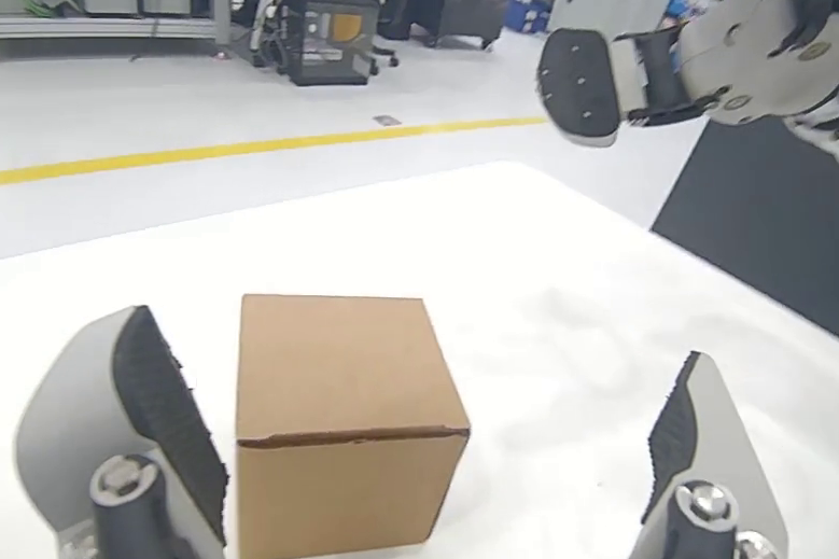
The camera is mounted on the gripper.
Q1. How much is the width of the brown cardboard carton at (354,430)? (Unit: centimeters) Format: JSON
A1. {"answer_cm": 7.9}

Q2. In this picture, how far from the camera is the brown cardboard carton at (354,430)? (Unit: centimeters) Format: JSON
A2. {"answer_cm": 17.4}

